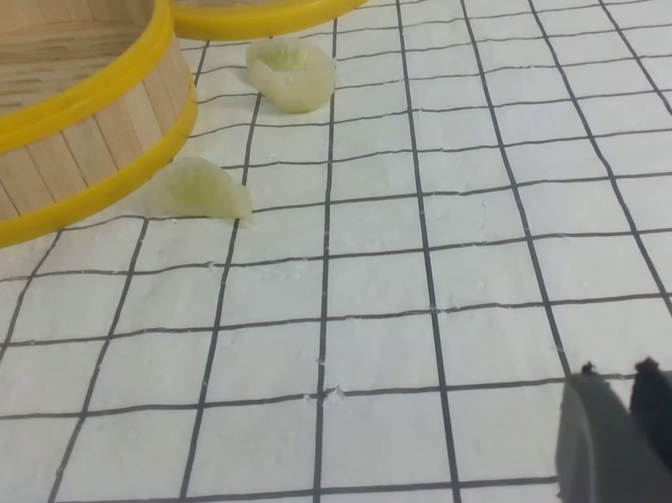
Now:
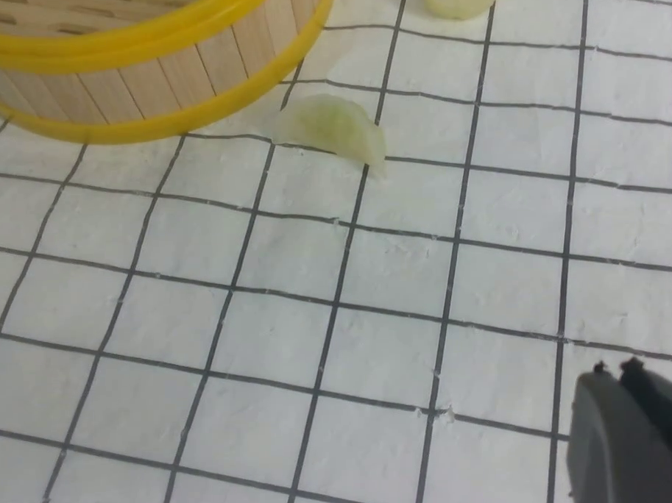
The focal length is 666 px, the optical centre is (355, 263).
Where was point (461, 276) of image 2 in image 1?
[334, 283]
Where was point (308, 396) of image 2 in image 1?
[192, 411]
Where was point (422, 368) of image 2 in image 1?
[306, 361]
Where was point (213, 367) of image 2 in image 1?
[91, 407]
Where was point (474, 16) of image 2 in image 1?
[317, 108]
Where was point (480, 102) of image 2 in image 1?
[332, 160]
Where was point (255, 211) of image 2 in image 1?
[131, 272]
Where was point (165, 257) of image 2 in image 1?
[41, 325]
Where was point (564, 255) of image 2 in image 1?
[424, 249]
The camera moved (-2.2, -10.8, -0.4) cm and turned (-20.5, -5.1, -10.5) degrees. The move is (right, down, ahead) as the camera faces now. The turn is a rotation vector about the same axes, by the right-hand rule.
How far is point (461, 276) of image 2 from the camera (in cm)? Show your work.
Match in image 1: (334, 283)
Lens distortion: small
Without the rotation = (334, 283) rotated by (20.5, 5.1, 10.5) degrees = (414, 39)
Shift in y = 39 - 276 = -237 px
Pixels from centre = 39 - 263 = -224 px
Depth = (focal length * move down - pixels from centre * move ahead) / shift = (666 * (-10.8) - (-224) * (-0.4)) / (-237) = (-7192.8 - 89.6) / (-237) = -7282.4 / (-237) = 30.7 cm
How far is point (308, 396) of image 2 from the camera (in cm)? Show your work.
Match in image 1: (192, 411)
Lens distortion: small
Without the rotation = (192, 411) rotated by (20.5, 5.1, 10.5) degrees = (253, 144)
Shift in y = 144 - 396 = -252 px
Pixels from centre = 144 - 263 = -119 px
Depth = (focal length * move down - pixels from centre * move ahead) / shift = (666 * (-10.8) - (-119) * (-0.4)) / (-252) = (-7192.8 - 47.6) / (-252) = -7240.4 / (-252) = 28.7 cm
